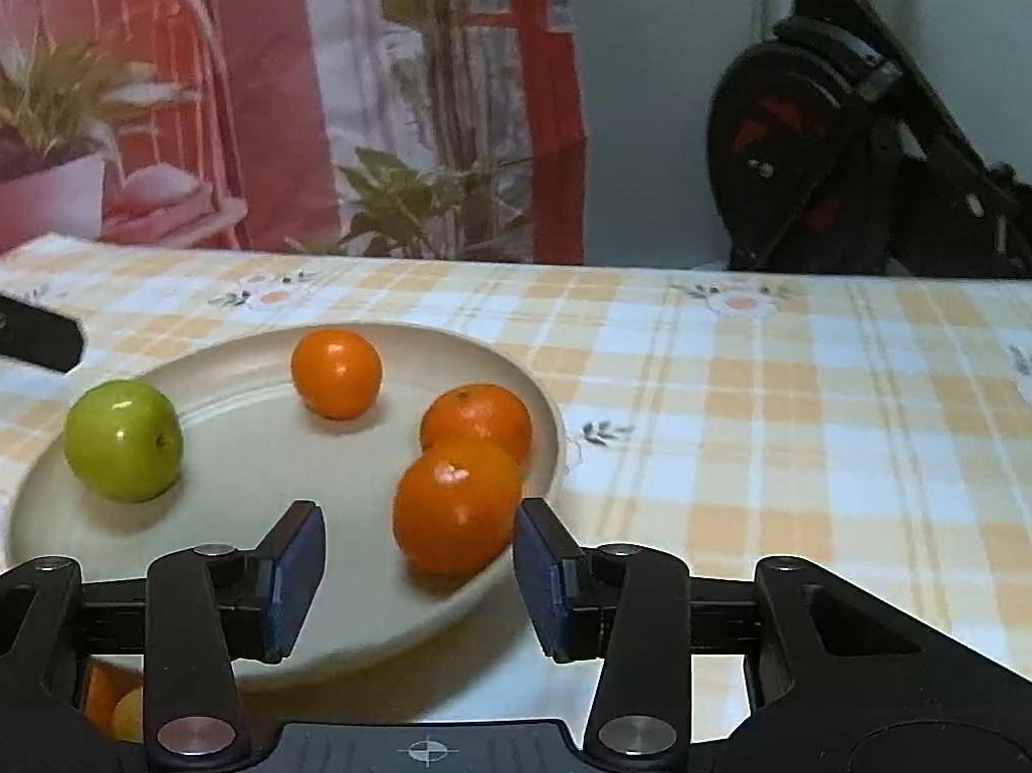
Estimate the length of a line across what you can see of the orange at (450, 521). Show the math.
Physical size ≈ 4.0 cm
Endpoints: (436, 573), (473, 441)
Apparent size = √((473 − 436)² + (573 − 441)²) = 137 px
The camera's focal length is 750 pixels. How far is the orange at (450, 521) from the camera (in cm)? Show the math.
Depth = focal length × physical size ÷ apparent size = 750 × 4.0 ÷ 137 = 21.9 cm
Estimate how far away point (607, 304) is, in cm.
38.3
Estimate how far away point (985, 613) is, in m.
0.163
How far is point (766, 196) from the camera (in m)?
1.242
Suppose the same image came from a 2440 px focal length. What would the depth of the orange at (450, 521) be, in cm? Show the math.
Depth = focal length × physical size ÷ apparent size = 2440 × 4.0 ÷ 137 = 71.2 cm
